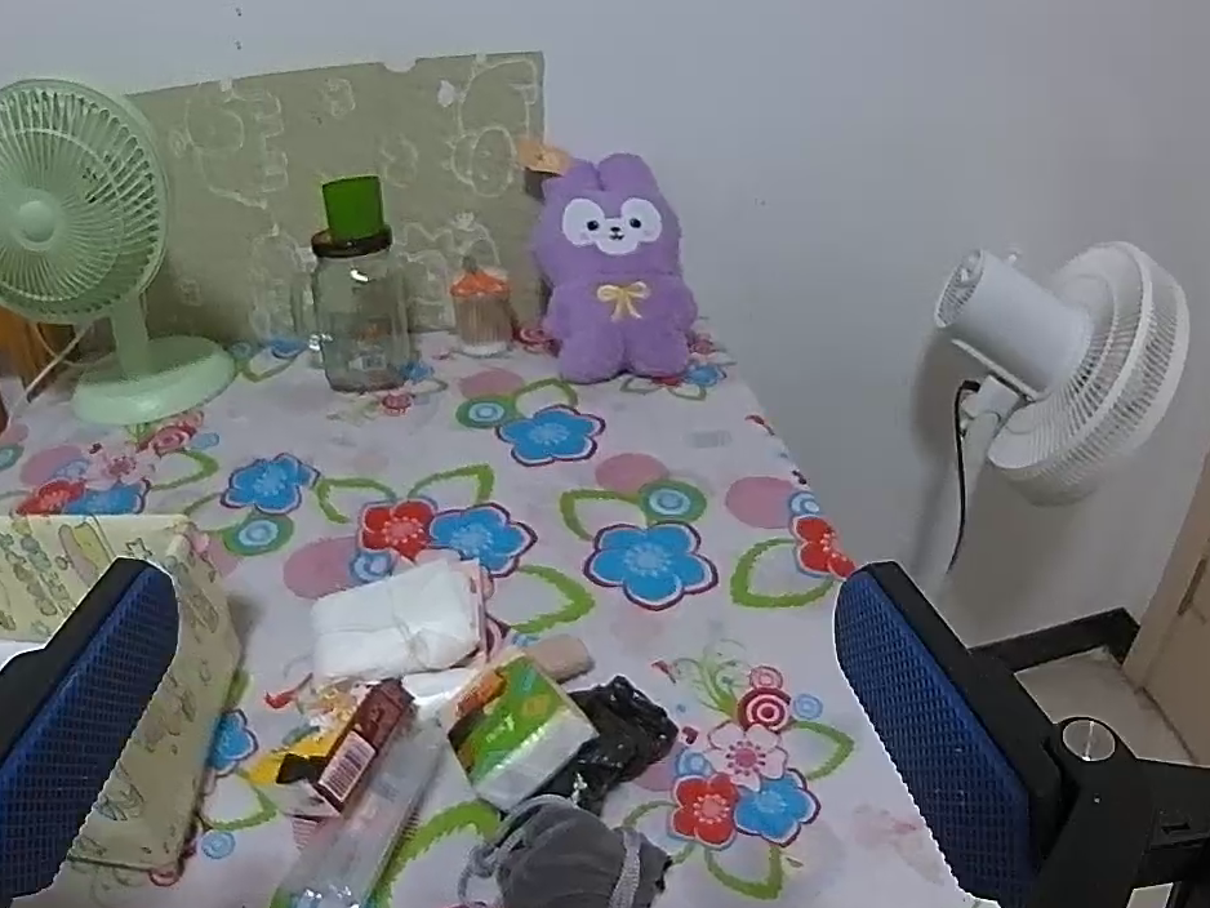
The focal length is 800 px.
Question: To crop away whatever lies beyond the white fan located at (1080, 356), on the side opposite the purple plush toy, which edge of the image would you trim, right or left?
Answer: Right.

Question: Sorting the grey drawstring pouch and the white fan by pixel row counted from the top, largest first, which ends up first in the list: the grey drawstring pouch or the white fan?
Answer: The grey drawstring pouch.

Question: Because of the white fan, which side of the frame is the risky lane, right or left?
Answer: Right.

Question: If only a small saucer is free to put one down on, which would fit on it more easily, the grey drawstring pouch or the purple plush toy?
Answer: The grey drawstring pouch.

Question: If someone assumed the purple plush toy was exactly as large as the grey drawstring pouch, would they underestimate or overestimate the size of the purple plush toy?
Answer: Underestimate.

